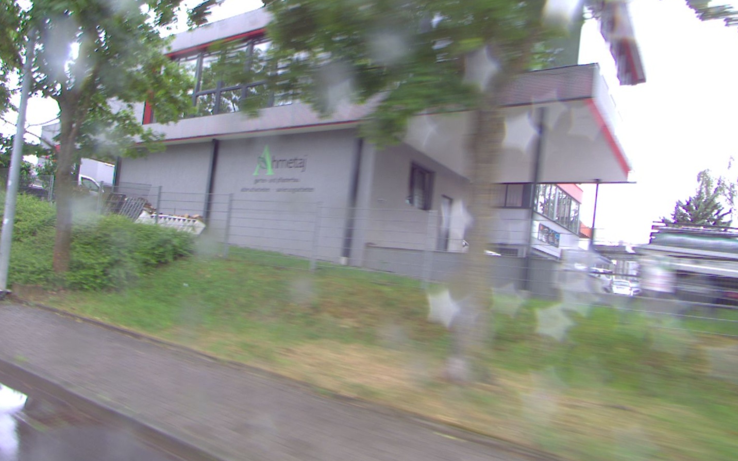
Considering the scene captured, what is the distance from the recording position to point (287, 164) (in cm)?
1479

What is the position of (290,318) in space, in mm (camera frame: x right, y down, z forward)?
(-1370, 1468, 8696)

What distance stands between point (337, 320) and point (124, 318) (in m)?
3.44

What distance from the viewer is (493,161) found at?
5870mm

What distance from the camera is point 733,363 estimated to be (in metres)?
6.88

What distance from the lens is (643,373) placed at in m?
6.83

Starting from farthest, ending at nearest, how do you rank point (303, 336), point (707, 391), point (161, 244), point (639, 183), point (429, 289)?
point (639, 183) > point (161, 244) > point (429, 289) > point (303, 336) > point (707, 391)

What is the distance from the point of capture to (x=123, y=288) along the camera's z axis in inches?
406

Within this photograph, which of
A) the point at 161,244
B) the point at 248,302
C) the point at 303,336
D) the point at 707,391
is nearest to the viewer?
the point at 707,391

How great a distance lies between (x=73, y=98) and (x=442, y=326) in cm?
831

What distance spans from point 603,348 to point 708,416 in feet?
5.24

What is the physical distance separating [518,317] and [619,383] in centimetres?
192

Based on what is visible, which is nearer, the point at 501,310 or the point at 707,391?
the point at 707,391

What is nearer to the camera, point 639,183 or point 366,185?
point 366,185

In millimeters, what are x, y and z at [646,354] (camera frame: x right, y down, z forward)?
(3710, 1621, 7134)

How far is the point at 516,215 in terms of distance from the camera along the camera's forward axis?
26.0 meters

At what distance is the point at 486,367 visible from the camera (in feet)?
18.6

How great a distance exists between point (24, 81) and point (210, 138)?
7.46 meters

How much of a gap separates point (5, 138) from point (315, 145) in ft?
24.3

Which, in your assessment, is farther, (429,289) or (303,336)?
(429,289)

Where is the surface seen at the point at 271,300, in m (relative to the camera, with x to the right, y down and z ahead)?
(-1.82, 1.26, 9.31)

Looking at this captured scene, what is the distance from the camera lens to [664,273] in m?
6.41

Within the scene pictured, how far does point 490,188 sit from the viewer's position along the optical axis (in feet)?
19.2
